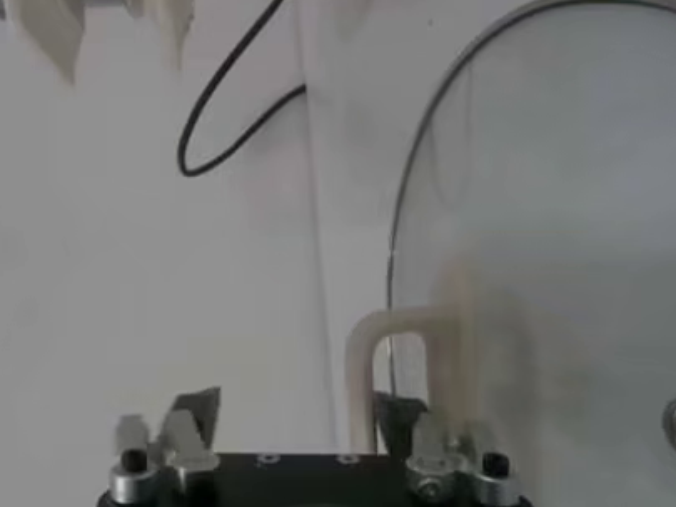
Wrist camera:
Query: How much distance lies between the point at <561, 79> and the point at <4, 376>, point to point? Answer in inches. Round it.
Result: 21 inches
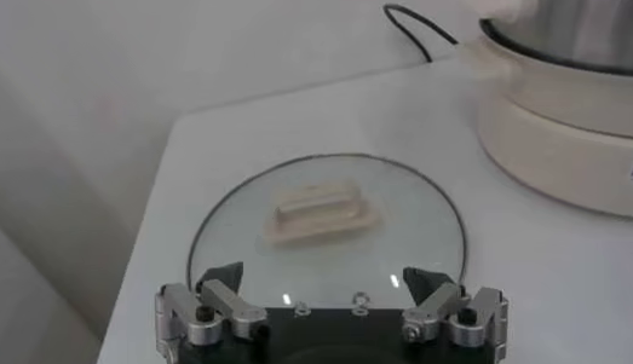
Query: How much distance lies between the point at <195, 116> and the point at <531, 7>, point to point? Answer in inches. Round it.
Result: 20 inches
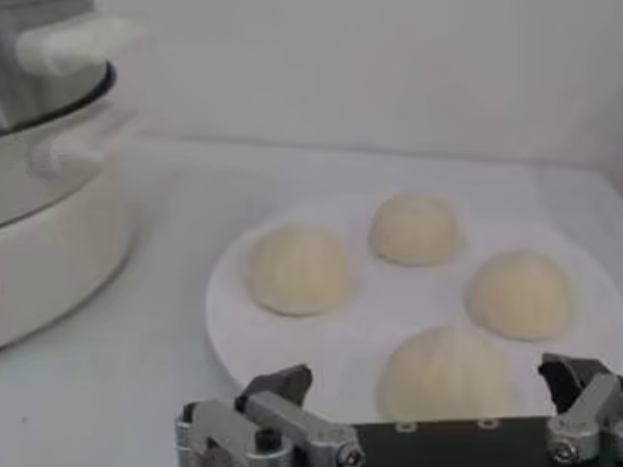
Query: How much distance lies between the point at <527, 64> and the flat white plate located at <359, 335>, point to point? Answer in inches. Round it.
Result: 16 inches
